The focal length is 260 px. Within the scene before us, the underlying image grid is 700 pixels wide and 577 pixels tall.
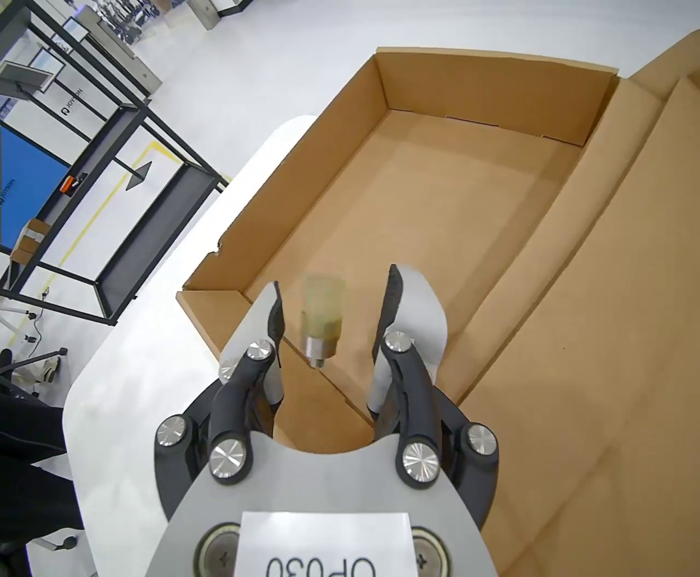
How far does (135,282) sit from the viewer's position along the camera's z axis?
3.384 feet

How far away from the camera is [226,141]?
184.0 centimetres

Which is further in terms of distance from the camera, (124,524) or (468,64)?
(124,524)

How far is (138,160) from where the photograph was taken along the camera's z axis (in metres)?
2.34

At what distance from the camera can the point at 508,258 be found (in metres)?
0.20

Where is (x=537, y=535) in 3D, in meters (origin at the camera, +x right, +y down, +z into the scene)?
(0.091, 0.109, 0.113)

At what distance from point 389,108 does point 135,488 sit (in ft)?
1.66

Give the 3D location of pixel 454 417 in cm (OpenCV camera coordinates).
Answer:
(3.5, 3.7, 7.9)

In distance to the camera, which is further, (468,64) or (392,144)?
(392,144)

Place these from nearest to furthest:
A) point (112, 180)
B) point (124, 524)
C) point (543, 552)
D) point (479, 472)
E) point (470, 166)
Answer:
point (479, 472) → point (543, 552) → point (470, 166) → point (124, 524) → point (112, 180)

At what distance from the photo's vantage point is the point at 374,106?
0.912 ft

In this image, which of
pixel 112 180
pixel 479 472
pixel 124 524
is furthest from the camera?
pixel 112 180

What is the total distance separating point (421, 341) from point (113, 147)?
123.2 cm

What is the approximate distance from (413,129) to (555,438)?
0.29m

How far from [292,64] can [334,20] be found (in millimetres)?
475

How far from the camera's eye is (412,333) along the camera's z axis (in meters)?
0.10

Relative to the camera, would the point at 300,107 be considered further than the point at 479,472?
Yes

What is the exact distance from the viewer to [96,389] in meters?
0.36

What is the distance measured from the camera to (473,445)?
0.07 metres

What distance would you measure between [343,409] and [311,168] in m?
0.23

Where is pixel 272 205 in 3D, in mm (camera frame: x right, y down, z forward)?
(-65, -86, 258)

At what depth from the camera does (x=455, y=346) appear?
0.447 feet

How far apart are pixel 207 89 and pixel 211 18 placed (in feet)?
4.91
